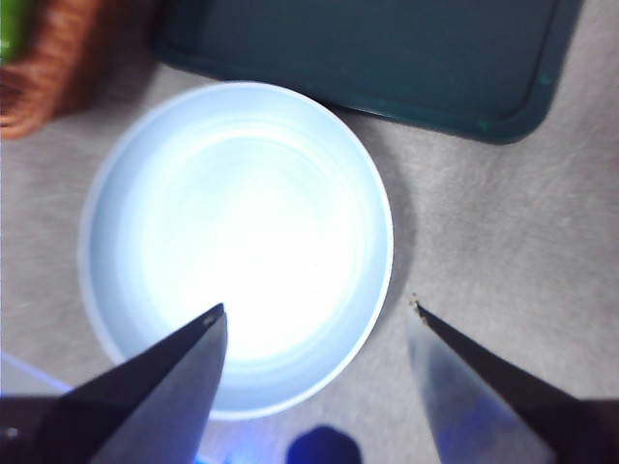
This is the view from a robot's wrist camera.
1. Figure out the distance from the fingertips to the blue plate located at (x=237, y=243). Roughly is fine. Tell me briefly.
16 cm away.
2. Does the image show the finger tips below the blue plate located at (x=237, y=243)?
Yes.
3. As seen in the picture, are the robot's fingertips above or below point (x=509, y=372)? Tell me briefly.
The robot's fingertips appear above point (x=509, y=372) in the picture.
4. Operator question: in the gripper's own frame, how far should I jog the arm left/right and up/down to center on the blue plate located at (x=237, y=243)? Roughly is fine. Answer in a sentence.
Shift 5 cm left and 4 cm down.
